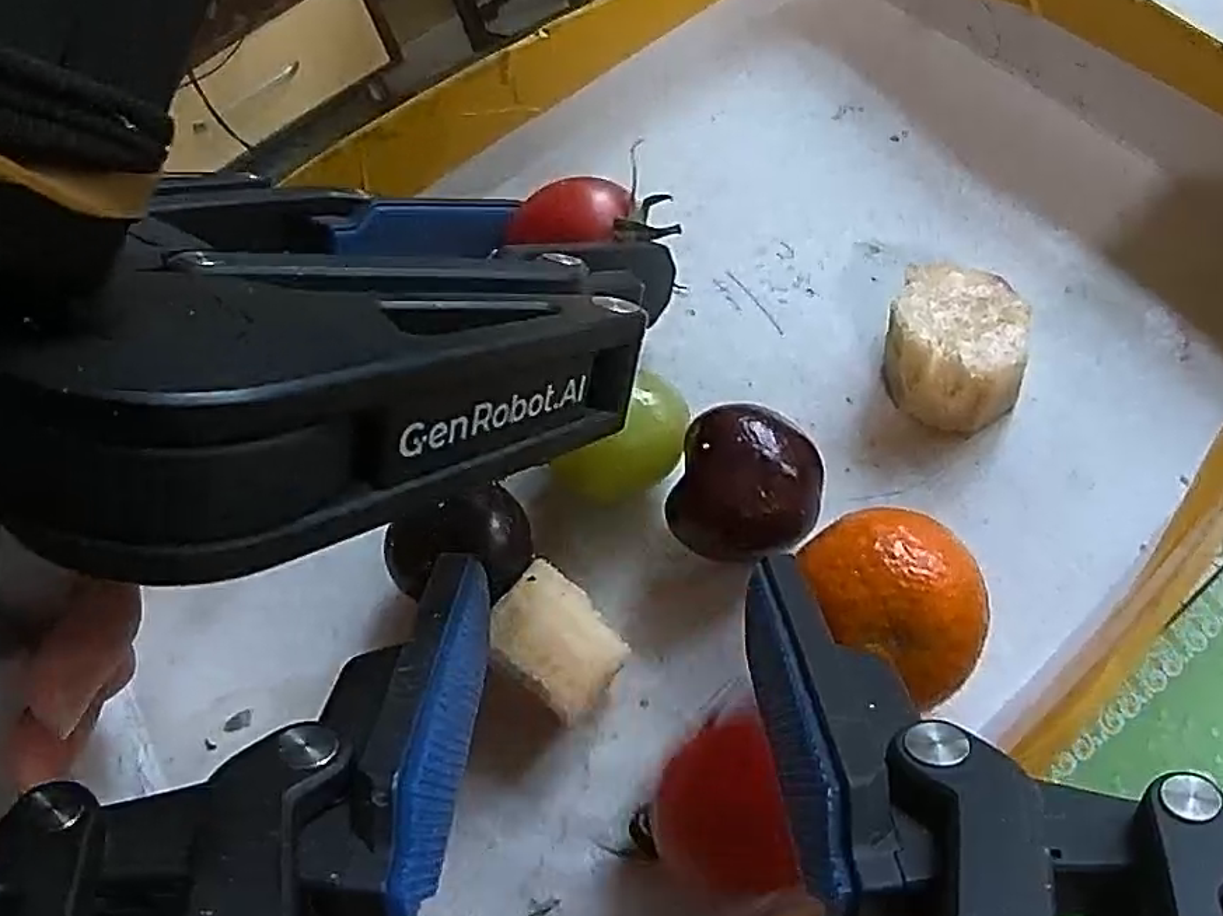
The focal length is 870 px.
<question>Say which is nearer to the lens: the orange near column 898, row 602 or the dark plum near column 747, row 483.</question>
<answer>The orange, it seems.</answer>
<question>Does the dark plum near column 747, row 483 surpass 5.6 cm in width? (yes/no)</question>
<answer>No.</answer>
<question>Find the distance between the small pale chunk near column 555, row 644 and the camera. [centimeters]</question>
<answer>Roughly 13.9 cm.</answer>
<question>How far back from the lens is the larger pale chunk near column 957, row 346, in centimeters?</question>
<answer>Roughly 15.8 cm.</answer>
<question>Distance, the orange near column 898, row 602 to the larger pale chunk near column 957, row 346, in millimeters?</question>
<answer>About 60 mm apart.</answer>
